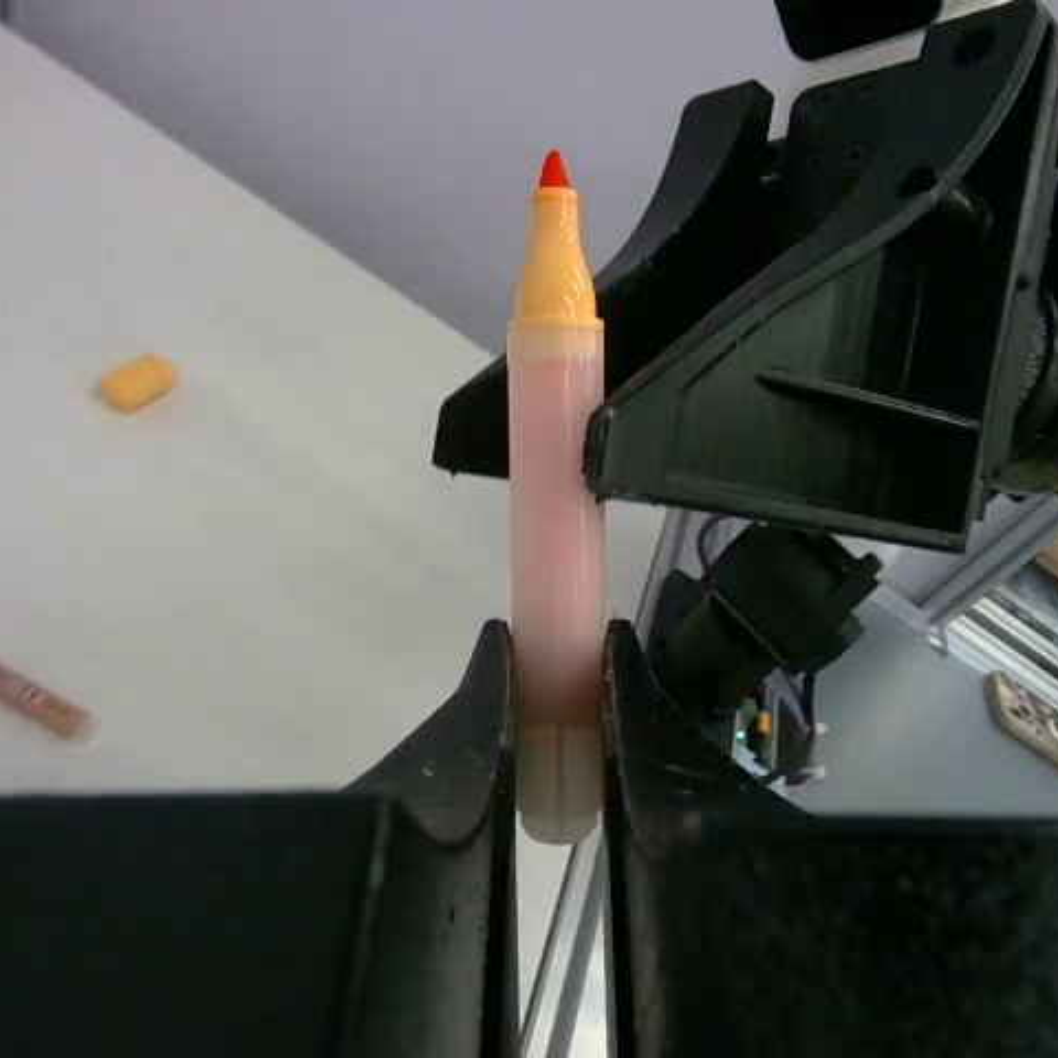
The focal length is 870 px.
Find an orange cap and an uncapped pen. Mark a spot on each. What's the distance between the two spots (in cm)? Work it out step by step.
Orange cap: pixel (137, 382), depth ≈ 48.6 cm
Uncapped pen: pixel (556, 508), depth ≈ 12.7 cm
Offset across the image ≈ 25.7 cm
Depth offset = 48.6 − 12.7 = 35.9 cm
Straight-line distance = √(offset across the image² + depth offset²) = √(25.7² + 35.9²) = 44.2 cm
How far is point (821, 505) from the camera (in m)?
0.153
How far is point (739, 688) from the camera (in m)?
0.537
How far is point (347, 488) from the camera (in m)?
0.539
